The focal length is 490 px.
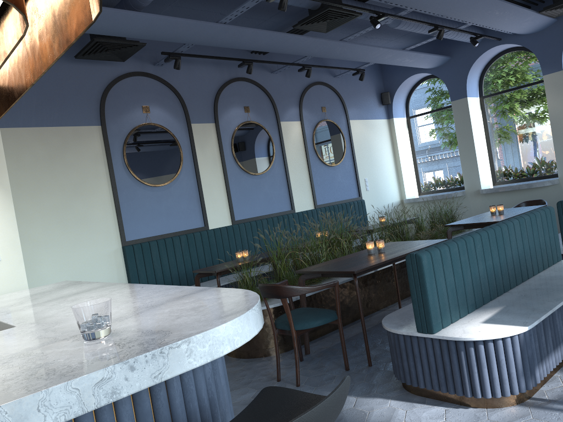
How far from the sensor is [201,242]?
679cm

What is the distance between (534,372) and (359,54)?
566cm

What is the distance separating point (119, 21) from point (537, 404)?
4.74 metres

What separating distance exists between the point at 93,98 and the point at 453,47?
20.9 ft

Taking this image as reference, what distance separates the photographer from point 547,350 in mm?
3023

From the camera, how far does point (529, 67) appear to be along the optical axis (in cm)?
845

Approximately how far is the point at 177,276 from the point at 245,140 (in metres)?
2.38

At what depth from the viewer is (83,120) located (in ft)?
19.5

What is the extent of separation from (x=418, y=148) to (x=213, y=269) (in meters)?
6.34

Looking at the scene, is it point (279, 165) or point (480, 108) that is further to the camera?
point (480, 108)

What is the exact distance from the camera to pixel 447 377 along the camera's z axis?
294 centimetres

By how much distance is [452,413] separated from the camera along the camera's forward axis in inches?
113

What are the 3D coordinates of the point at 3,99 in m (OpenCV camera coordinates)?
(-1.67, -0.67, 2.94)

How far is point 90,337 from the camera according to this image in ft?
4.49

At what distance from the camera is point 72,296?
2412 mm

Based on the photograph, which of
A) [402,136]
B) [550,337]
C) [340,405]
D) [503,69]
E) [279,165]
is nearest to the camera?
[340,405]

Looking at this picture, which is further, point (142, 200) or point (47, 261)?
point (142, 200)

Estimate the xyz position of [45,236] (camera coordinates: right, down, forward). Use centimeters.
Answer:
(-267, 28, 553)

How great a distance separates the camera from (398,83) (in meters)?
9.84

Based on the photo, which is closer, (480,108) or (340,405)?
(340,405)

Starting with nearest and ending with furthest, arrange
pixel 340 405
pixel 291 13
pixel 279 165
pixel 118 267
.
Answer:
pixel 340 405 < pixel 118 267 < pixel 291 13 < pixel 279 165

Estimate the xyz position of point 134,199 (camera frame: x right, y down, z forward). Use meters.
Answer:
(-1.89, -0.15, 6.28)

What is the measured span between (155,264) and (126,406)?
5100mm
